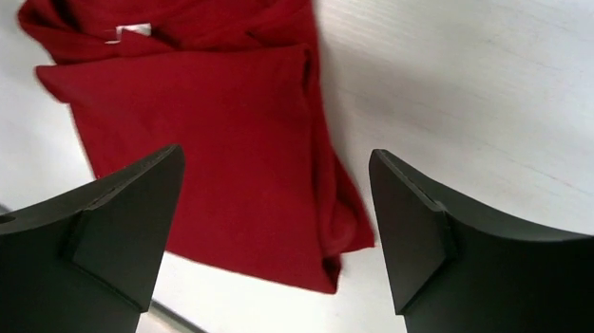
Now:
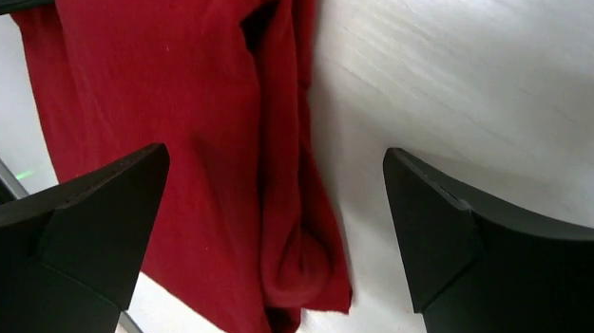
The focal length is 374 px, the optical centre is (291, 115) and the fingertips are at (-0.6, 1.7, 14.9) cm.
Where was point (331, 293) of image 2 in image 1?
[361, 235]
